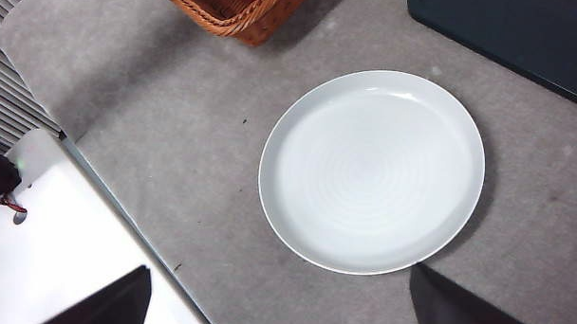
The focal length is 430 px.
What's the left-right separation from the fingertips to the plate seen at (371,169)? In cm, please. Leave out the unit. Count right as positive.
7.8
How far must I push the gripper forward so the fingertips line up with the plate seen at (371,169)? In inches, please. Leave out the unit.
9.5
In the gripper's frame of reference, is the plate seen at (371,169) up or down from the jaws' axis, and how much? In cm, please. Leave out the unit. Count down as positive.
5.7
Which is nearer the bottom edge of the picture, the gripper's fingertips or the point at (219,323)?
the point at (219,323)
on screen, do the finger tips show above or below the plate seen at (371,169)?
below
